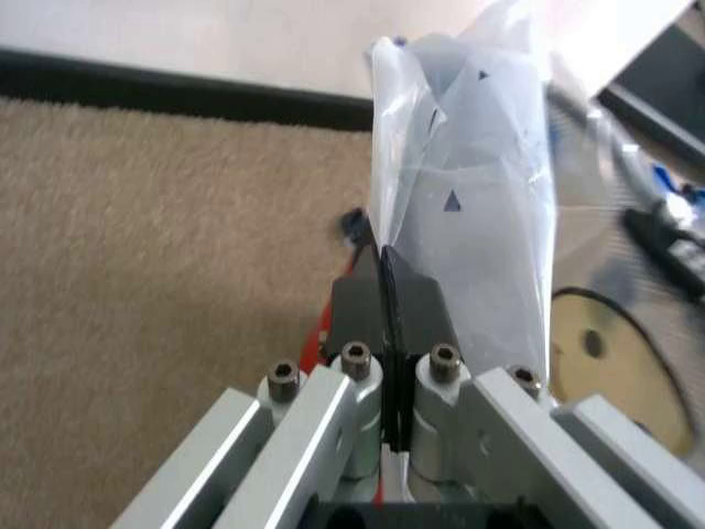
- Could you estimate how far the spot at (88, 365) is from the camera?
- Approximately 13.6 inches
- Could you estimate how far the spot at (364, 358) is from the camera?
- Approximately 3.5 inches
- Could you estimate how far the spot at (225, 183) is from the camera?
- Approximately 18.2 inches
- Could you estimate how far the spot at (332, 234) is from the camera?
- Approximately 19.8 inches
